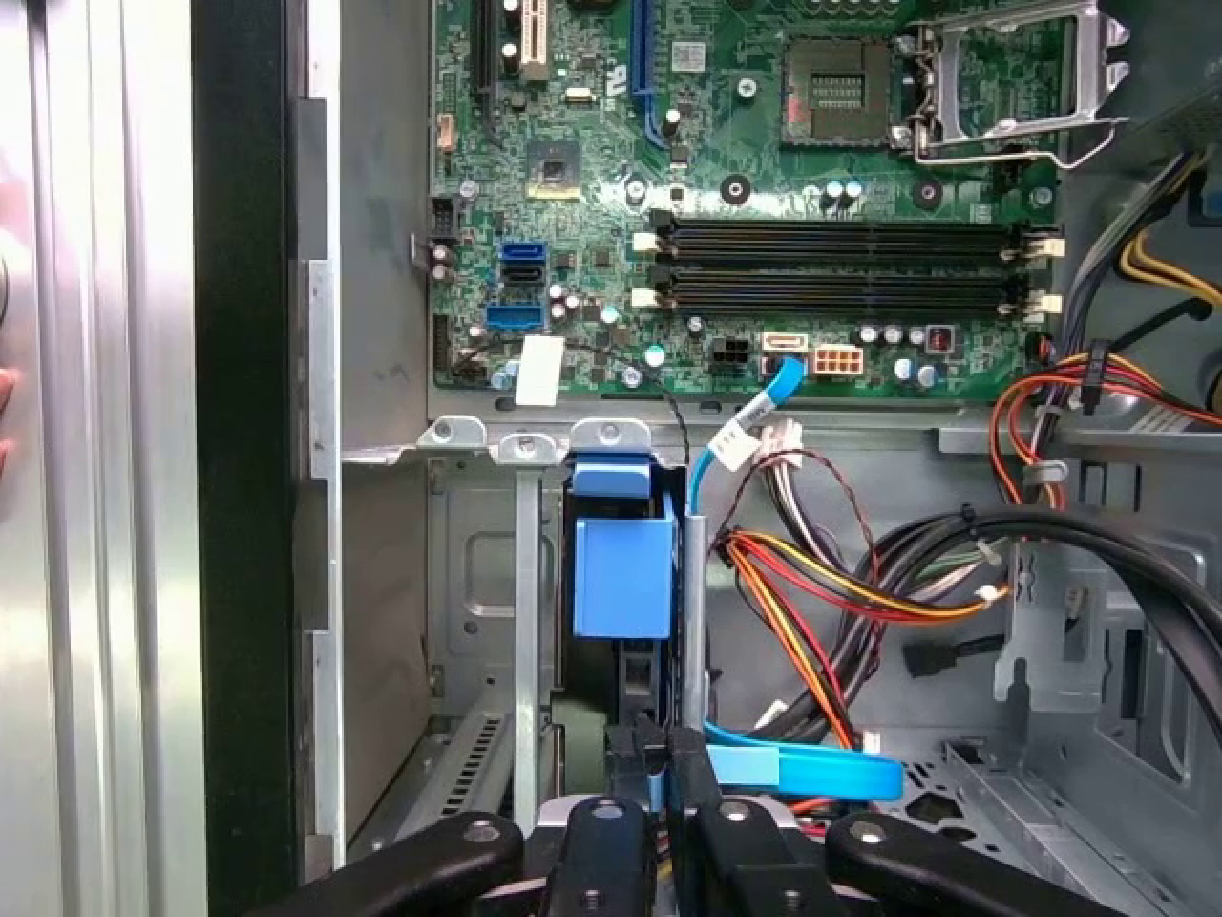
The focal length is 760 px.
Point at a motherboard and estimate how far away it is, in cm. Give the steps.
Position in the image: (680, 186)
Opposite edges: (432, 200), (1056, 200)
Size in the image = 1056 − 432 = 624 px
Real size ≈ 24.4 cm
Distance from the camera = focal length × real size / size in the image = 760 × 24.4 / 624 = 29.7 cm
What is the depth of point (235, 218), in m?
0.148
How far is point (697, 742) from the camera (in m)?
0.147
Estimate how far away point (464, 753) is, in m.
0.275
